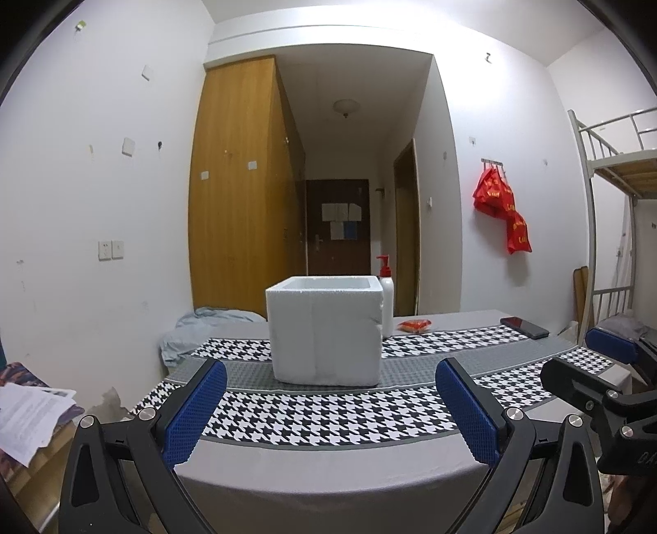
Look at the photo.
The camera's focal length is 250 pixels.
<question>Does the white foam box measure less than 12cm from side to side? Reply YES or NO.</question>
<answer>NO</answer>
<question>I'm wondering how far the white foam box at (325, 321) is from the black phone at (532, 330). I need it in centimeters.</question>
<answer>~57.0cm</answer>
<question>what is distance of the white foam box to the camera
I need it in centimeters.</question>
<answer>~37.7cm</answer>
